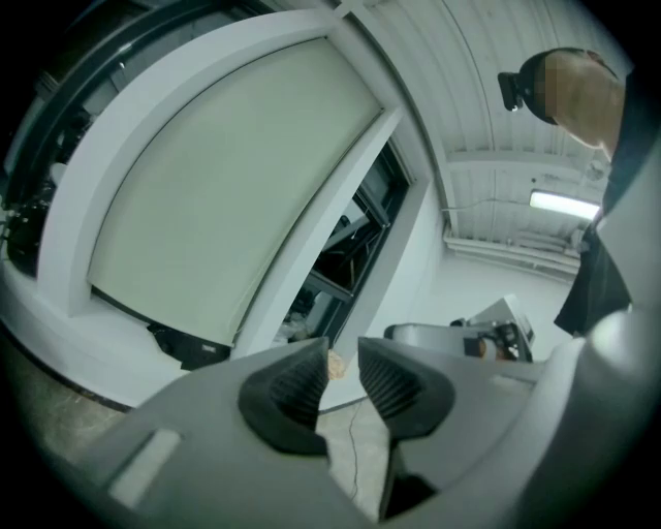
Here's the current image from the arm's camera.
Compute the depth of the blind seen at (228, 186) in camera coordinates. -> Somewhere near 0.514 m.
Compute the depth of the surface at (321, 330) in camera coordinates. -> Somewhere near 1.360 m.
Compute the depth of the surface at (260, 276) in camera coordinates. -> Somewhere near 0.688 m.
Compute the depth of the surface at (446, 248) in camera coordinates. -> Somewhere near 2.337 m.
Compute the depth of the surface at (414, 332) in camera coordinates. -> Somewhere near 0.114 m.
